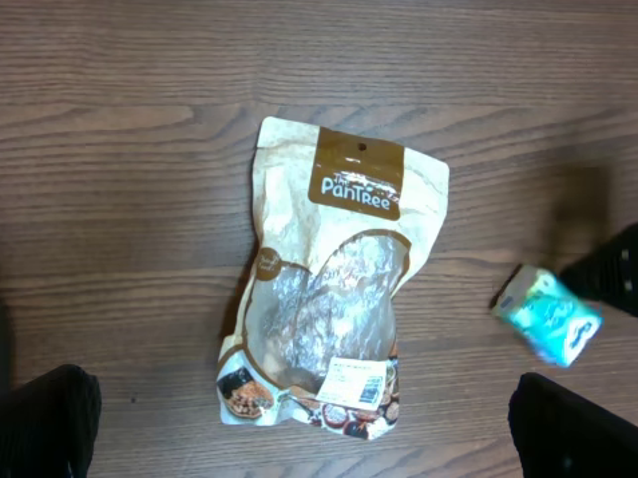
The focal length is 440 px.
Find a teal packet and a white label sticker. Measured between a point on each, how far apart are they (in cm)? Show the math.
Teal packet: at (535, 305), depth ~ 34.0 cm
White label sticker: at (355, 383), depth ~ 31.2 cm
Gap across the image ~ 15.4 cm
Depth gap = 34.0 - 31.2 = 2.8 cm
Total distance = sqrt(gap across the image**2 + depth gap**2) = sqrt(15.4**2 + 2.8**2) = 15.7 cm
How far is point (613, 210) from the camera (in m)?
0.385
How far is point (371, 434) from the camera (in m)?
0.322
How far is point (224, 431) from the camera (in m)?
0.337
